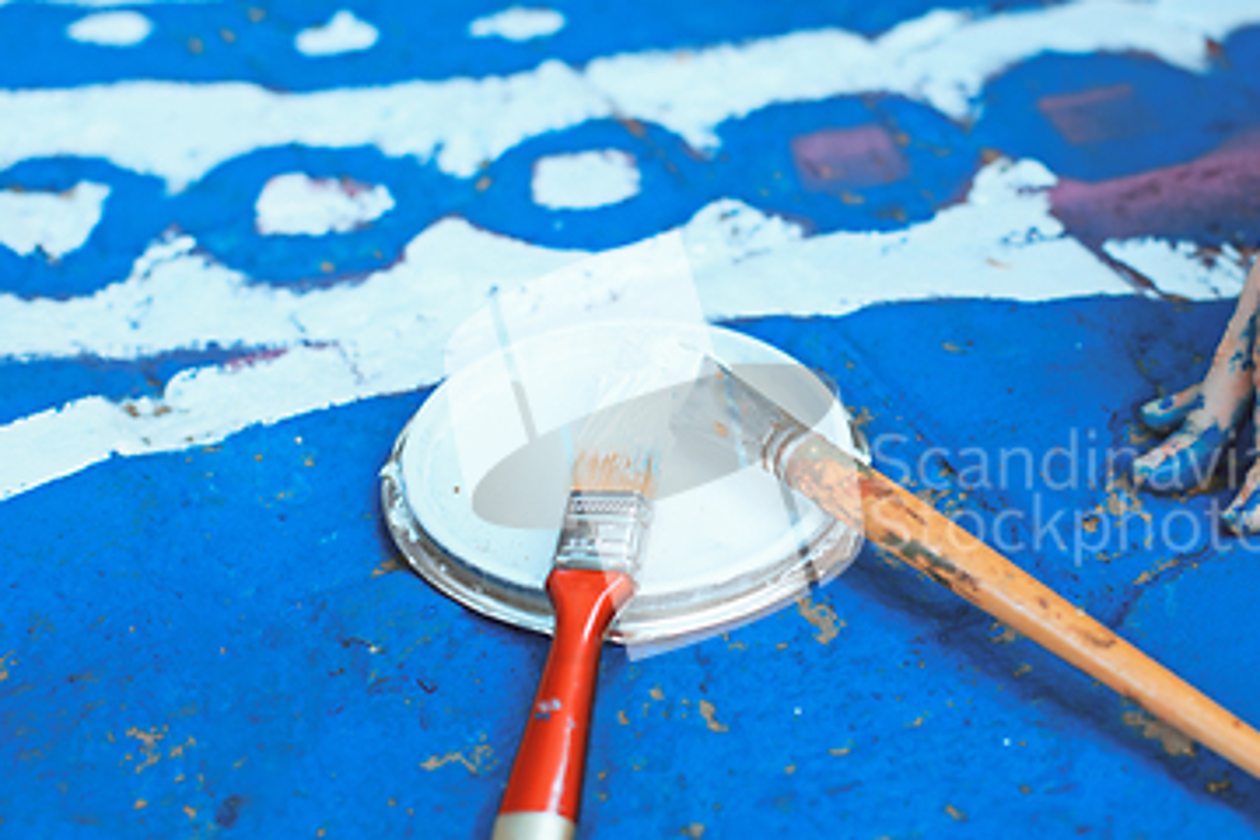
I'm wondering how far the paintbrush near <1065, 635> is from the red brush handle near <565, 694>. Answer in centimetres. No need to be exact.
16 centimetres.
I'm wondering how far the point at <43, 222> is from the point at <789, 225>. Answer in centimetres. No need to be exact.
36 centimetres.
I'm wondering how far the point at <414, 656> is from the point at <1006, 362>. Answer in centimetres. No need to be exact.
28 centimetres.
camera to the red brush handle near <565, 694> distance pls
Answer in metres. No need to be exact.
0.51 metres.
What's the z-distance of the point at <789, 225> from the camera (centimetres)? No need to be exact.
78 centimetres.
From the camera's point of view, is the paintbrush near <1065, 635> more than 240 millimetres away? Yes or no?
Yes.
